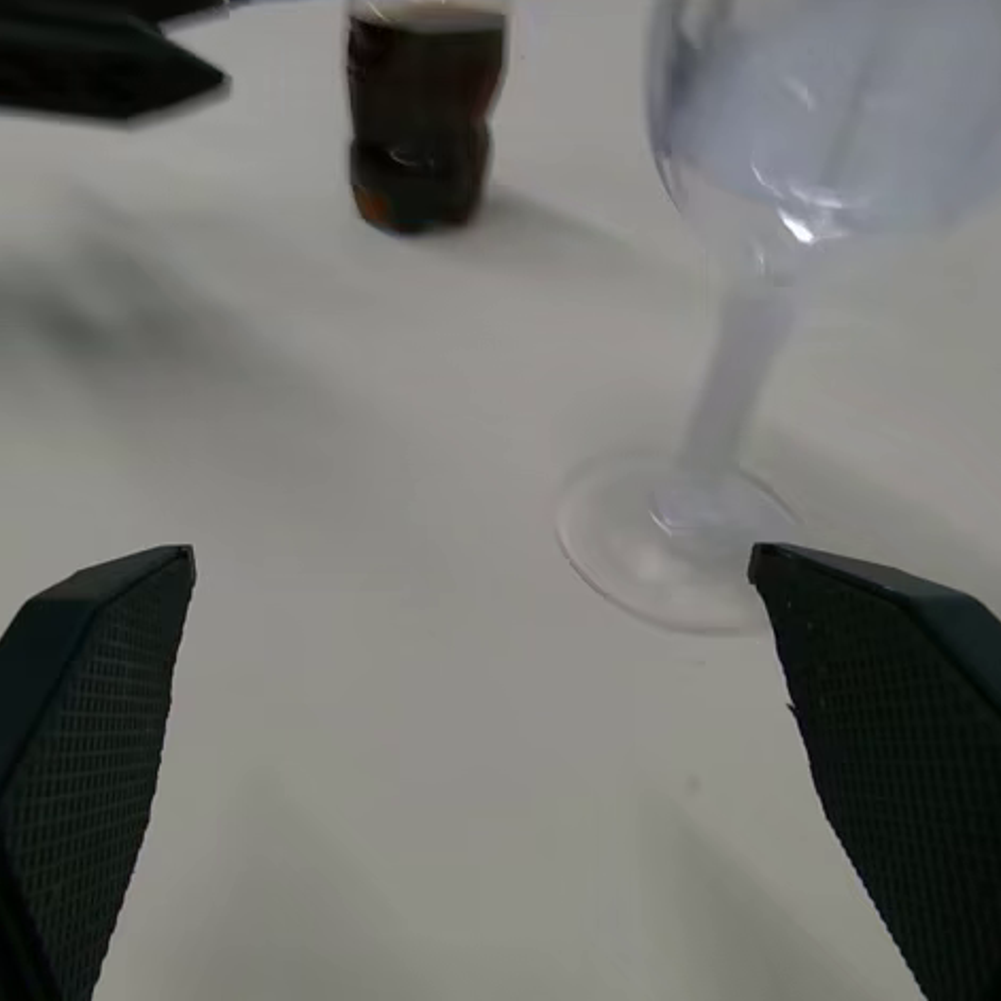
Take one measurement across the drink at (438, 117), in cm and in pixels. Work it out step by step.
True size ≈ 5.5 cm
Edges: (353, 117), (487, 117)
Apparent size = 487 - 353 = 134 px
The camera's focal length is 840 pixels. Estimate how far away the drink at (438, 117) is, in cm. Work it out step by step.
Depth = focal length × true size / apparent size = 840 × 5.5 / 134 = 34.5 cm
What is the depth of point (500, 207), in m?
0.388
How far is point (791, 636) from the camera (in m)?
0.095
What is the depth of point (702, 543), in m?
0.225
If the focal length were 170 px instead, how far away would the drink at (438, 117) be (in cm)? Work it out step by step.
Depth = focal length × true size / apparent size = 170 × 5.5 / 134 = 7.0 cm
